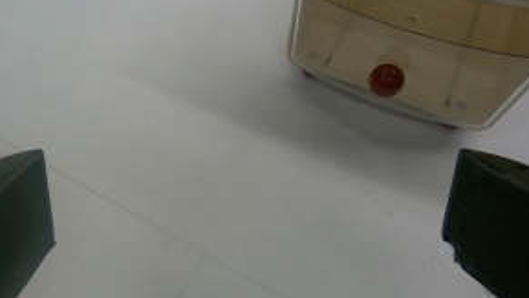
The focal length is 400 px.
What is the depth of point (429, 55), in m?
0.195
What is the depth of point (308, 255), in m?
0.217
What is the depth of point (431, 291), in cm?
20.3
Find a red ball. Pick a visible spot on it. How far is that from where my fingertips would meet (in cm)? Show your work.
Where the fingertips would meet: pixel (241, 161), depth ~ 11.2 cm
Red ball: pixel (387, 75), depth ~ 20.5 cm
Forward = object depth - fingertip depth = 20.5 - 11.2 = 9.3 cm
Right of the fingertips ~ 8.3 cm
Down from the fingertips ~ -3.9 cm
Distance = sqrt(forward**2 + right**2 + down**2) = sqrt(9.3**2 + 8.3**2 + (-3.9)**2) = 13.1 cm
